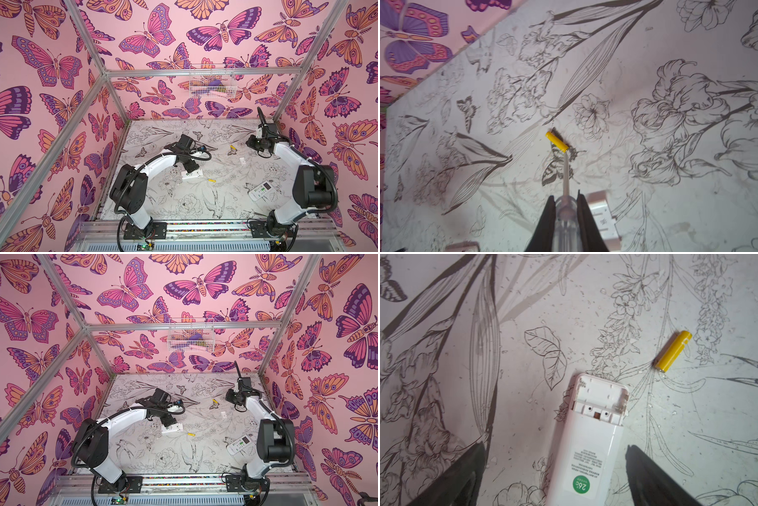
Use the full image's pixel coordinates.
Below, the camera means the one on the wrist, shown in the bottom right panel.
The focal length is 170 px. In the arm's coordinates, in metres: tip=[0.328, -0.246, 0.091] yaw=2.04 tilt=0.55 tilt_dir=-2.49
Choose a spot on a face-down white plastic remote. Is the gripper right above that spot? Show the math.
Face-down white plastic remote: at (593, 420)
Spot straight below the gripper: (561, 417)
Error right in the image ≈ 0.031 m
Error up in the image ≈ 0.002 m
Image right, in the arm's axes = (cos(yaw), sin(yaw)) = (cos(2.04), sin(2.04)) = (-0.452, 0.892)
Image up, in the arm's axes = (-sin(yaw), cos(yaw)) = (-0.892, -0.452)
Move = error right × image right + error up × image up = 0.031 × (-0.452, 0.892) + 0.002 × (-0.892, -0.452) = (-0.016, 0.027) m
Target = tip + move = (0.328, -0.246) + (-0.016, 0.027) = (0.312, -0.219) m
Distance to move = √((-0.016)² + 0.027²) = 0.031 m
Lined up (within 0.02 m)? 0.031 ≥ 0.02, so no
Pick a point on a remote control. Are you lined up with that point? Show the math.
Remote control: at (588, 437)
Spot straight below the gripper: (561, 417)
Error right in the image ≈ 0.027 m
Error up in the image ≈ -0.014 m
Image right, in the arm's axes = (cos(yaw), sin(yaw)) = (cos(2.04), sin(2.04)) = (-0.452, 0.892)
Image up, in the arm's axes = (-sin(yaw), cos(yaw)) = (-0.892, -0.452)
Move = error right × image right + error up × image up = 0.027 × (-0.452, 0.892) + (-0.014) × (-0.892, -0.452) = (0.000, 0.030) m
Target = tip + move = (0.328, -0.246) + (0.000, 0.030) = (0.328, -0.216) m
Distance to move = √(0.000² + 0.030²) = 0.030 m
Lined up (within 0.02 m)? 0.030 ≥ 0.02, so no
